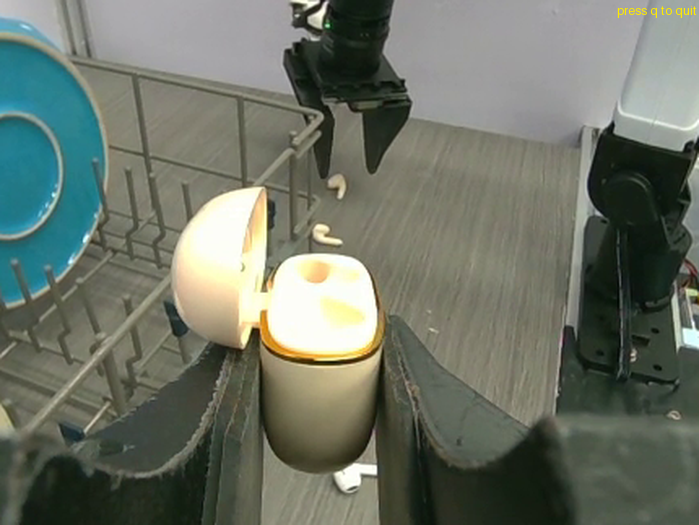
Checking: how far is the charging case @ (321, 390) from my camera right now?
10.8 cm
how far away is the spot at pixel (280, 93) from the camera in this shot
83.9 cm
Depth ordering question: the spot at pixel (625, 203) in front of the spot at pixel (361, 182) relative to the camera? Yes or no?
yes
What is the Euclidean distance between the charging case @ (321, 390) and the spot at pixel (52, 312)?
43.4 cm
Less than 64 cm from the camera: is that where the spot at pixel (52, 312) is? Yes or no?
yes
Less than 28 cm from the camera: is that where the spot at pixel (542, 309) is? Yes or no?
no
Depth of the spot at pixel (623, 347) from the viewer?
46.9 cm
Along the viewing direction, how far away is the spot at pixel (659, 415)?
44.0 cm
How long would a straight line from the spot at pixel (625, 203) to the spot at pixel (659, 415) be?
14.7 cm
